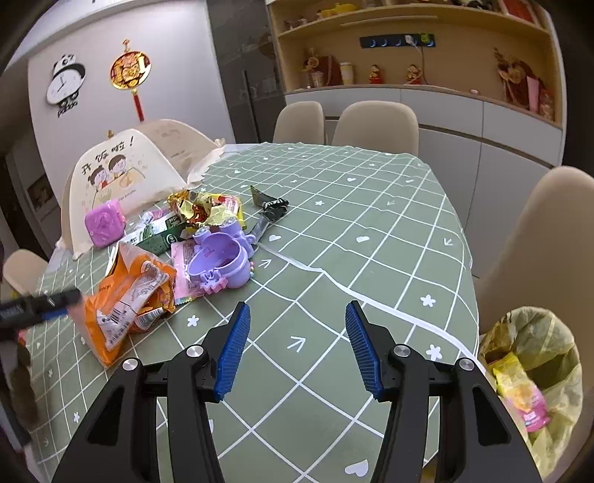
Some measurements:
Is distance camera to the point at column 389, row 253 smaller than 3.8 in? No
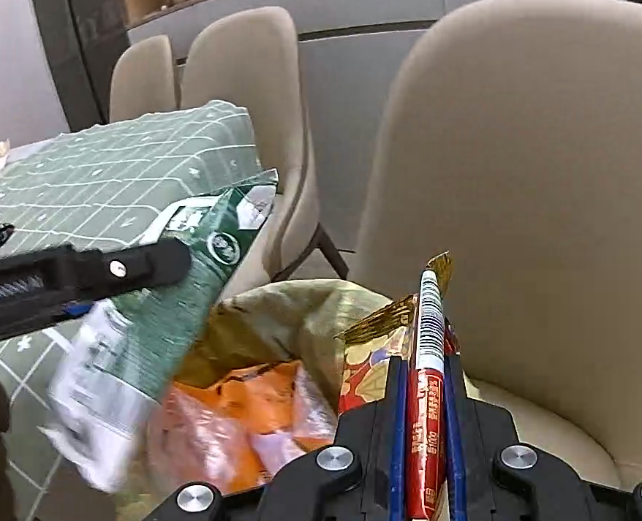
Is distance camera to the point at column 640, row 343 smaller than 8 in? No
